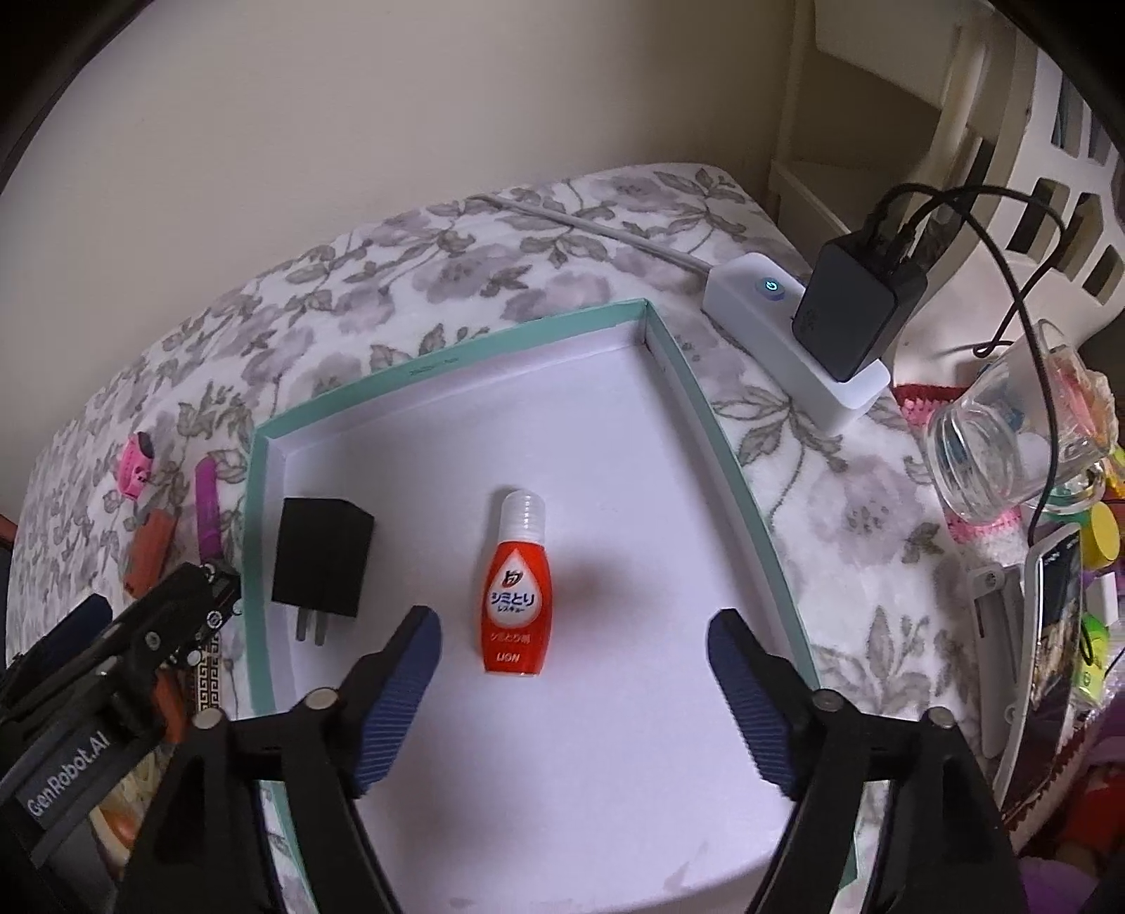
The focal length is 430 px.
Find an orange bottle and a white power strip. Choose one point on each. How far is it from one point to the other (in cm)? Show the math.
Orange bottle: pixel (512, 598), depth ≈ 16.0 cm
White power strip: pixel (787, 331), depth ≈ 19.6 cm
Offset in the image plane ≈ 18.4 cm
Depth offset = 19.6 − 16.0 = 3.6 cm
Straight-line distance = √(offset in the image plane² + depth offset²) = √(18.4² + 3.6²) = 18.7 cm
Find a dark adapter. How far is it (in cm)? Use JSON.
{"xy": [853, 317], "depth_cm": 14.7}
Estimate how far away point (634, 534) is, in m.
0.19
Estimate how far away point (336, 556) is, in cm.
16.7
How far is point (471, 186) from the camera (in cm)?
32.9
